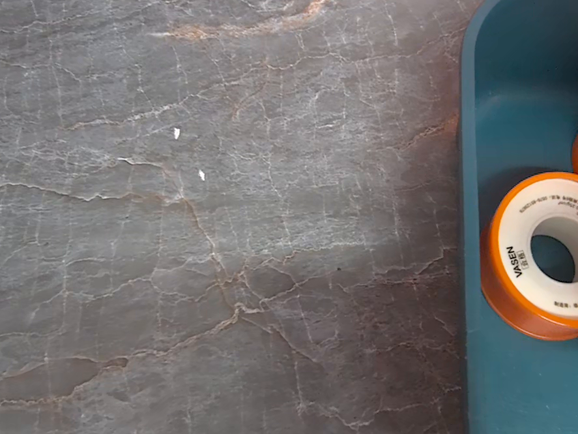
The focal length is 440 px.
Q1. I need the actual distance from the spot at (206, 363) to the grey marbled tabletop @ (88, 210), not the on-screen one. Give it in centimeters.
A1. 10.0 centimeters or so.

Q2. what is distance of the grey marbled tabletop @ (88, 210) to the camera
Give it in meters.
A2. Its depth is about 0.252 meters.

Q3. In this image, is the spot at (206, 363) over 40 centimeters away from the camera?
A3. no

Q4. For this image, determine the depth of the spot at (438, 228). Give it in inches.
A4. Estimated at 8.6 inches.

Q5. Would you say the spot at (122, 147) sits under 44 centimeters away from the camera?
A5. yes

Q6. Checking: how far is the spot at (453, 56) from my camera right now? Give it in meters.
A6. Its depth is about 0.259 meters.

